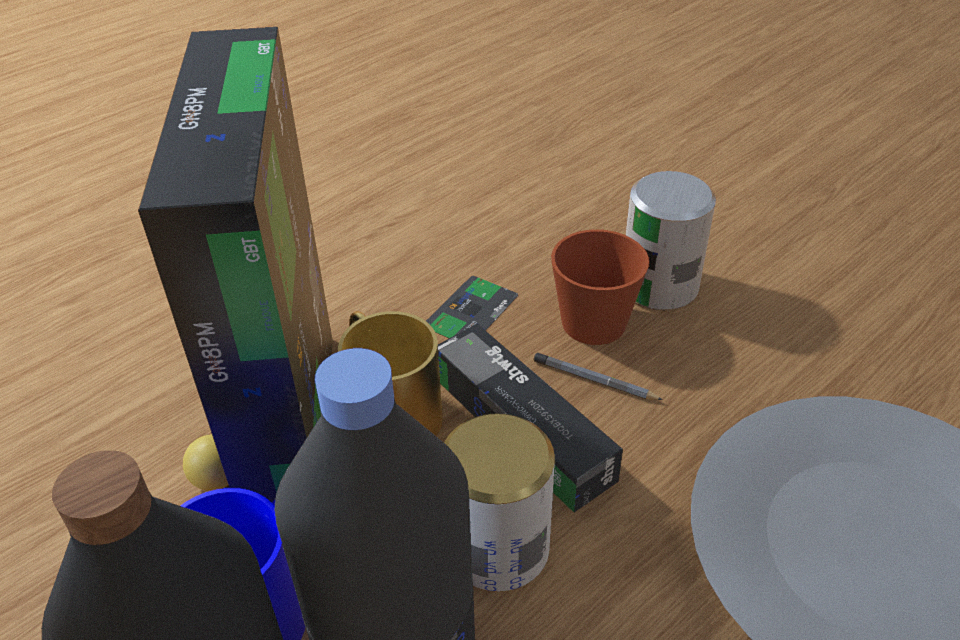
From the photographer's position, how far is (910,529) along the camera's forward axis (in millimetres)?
664

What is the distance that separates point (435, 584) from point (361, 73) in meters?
0.926

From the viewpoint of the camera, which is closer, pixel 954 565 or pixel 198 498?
pixel 198 498

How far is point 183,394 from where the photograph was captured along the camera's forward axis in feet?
2.562

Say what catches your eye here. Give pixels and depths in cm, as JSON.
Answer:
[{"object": "cup", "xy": [598, 269], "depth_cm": 83.7}, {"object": "pencil", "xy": [595, 377], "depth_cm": 77.8}]

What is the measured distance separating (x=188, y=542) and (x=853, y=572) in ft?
1.576

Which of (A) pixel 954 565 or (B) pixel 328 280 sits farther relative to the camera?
(B) pixel 328 280

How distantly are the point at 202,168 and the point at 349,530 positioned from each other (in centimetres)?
23.0

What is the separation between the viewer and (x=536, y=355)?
2.614 ft

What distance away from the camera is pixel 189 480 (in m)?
0.687

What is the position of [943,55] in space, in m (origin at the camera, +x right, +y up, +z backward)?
(0.618, 0.353, -1.214)

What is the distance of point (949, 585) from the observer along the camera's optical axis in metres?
0.630

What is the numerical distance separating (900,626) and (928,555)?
0.218ft

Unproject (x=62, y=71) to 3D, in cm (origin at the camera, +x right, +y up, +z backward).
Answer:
(-56.1, 33.4, -122.3)

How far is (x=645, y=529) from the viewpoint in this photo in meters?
0.672

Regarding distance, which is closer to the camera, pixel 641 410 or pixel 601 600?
pixel 601 600

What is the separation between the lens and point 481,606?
0.628 meters

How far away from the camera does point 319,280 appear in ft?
2.490
